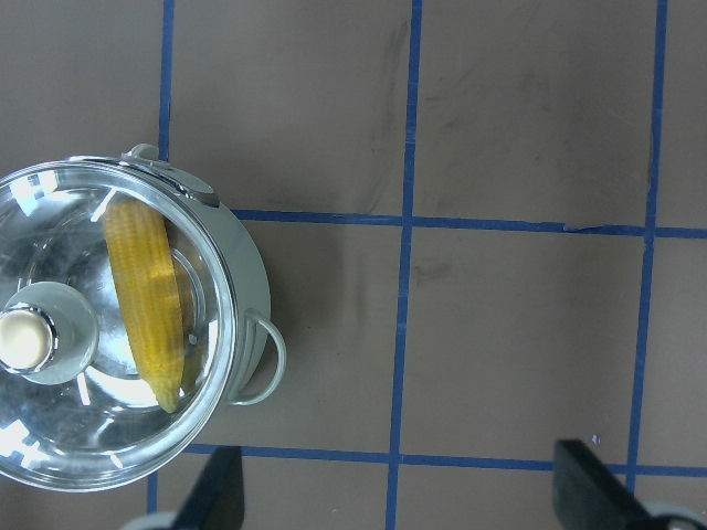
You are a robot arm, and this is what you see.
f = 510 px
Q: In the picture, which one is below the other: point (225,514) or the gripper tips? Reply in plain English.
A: Point (225,514) appears below the gripper tips in the picture.
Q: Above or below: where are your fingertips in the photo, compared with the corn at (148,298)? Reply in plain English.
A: In the photo, the fingertips are below the corn at (148,298).
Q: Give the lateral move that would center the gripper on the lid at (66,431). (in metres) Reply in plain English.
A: To line the gripper up with the lid at (66,431), it needs to move 0.25 metres left.
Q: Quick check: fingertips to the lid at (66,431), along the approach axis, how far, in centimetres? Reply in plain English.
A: Projected onto the approach axis, the distance from the fingertips to the lid at (66,431) comes to 25 centimetres.
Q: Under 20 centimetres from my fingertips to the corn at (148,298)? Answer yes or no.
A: no
